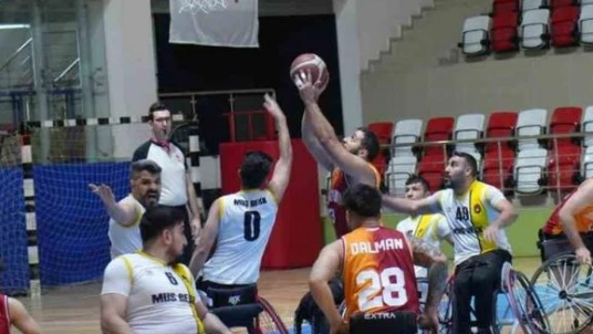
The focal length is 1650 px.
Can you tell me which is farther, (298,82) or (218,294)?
(218,294)

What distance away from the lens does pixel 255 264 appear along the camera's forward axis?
30.9ft

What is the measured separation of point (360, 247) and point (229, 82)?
56.1 ft

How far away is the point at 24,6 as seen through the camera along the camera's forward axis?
18827 mm

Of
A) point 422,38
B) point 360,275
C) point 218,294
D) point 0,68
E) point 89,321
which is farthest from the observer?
point 422,38

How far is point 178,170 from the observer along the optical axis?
11178 mm

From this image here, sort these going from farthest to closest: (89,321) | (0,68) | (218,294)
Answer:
(0,68) > (89,321) > (218,294)

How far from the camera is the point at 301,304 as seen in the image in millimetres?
9764

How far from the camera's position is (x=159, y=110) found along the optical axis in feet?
36.8

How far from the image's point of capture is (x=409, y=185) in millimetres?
10345

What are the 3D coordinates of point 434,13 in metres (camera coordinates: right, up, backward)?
(1.93, 2.15, -23.13)

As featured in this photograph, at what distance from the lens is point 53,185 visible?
18390 millimetres

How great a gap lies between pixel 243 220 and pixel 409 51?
44.5 ft

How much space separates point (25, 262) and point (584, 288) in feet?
25.5

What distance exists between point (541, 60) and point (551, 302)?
26.8 feet

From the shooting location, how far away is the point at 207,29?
58.0ft

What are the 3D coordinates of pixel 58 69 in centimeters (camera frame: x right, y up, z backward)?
(-275, 113, -1904)

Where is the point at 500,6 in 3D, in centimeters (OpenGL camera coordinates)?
(271, 214, -2191)

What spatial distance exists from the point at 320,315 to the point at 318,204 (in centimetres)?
1082

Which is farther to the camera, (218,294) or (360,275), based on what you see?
(218,294)

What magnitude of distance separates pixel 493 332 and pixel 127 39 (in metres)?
9.86

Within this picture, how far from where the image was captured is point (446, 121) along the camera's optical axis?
2071 cm
